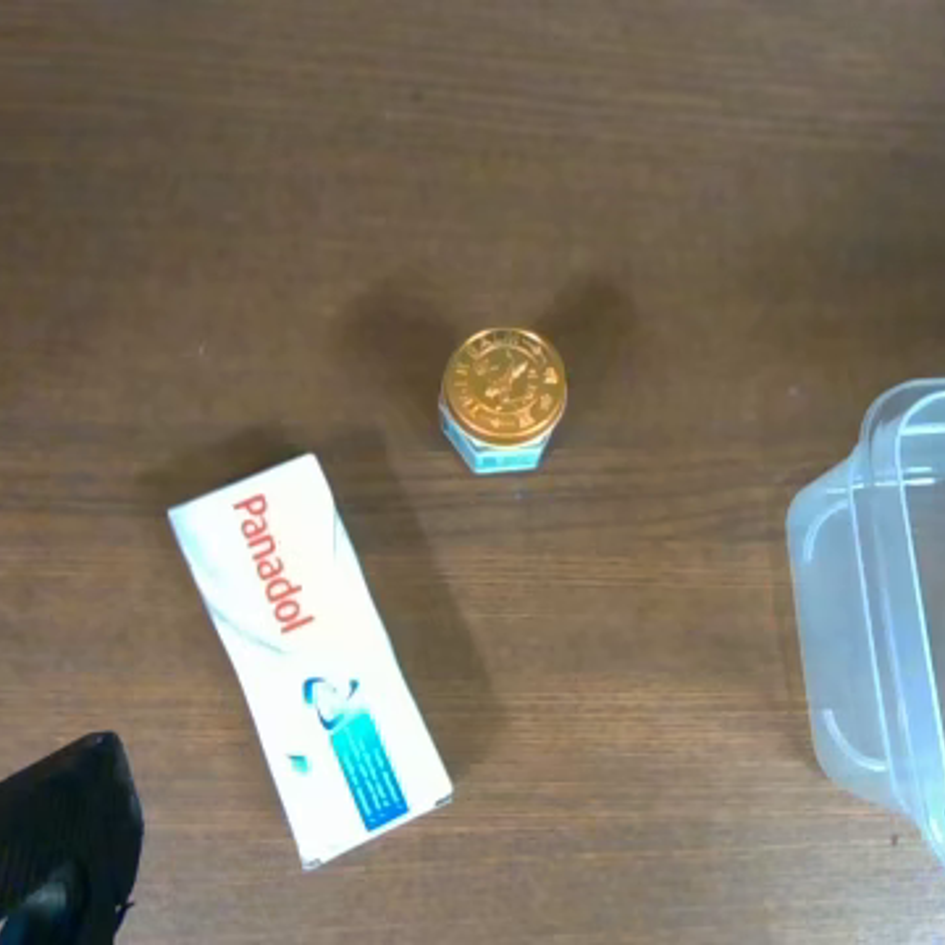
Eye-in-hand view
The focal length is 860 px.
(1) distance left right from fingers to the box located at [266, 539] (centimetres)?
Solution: Left by 9.4 cm
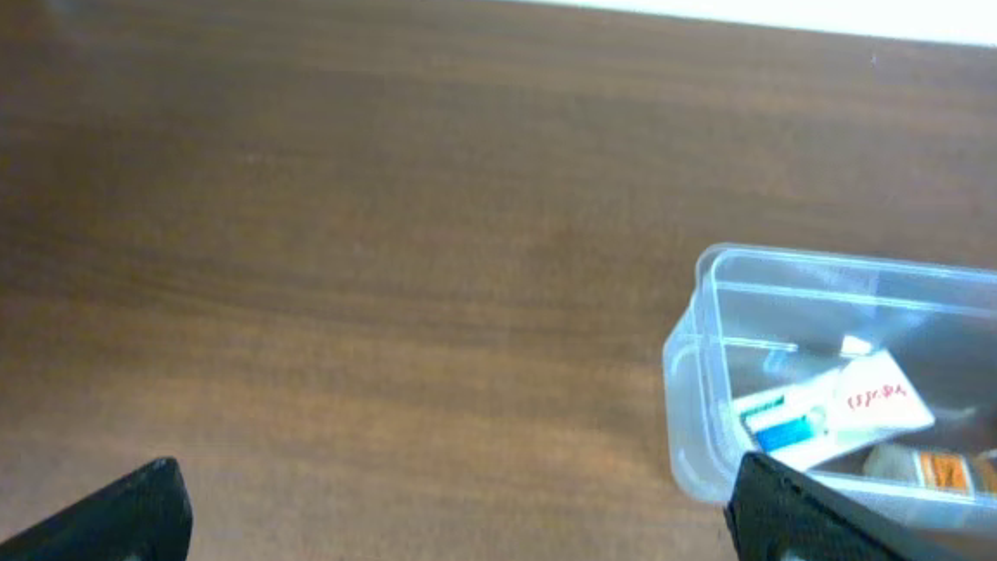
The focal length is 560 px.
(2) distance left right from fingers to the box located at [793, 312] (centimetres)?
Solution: Right by 21.2 cm
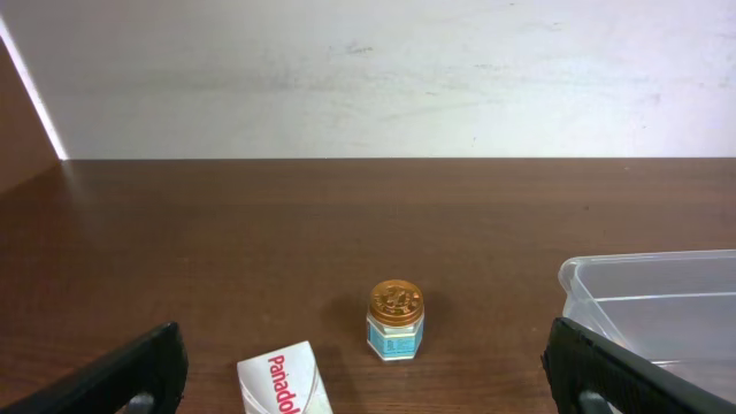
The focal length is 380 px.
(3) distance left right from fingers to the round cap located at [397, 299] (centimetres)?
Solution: Right by 2.0 cm
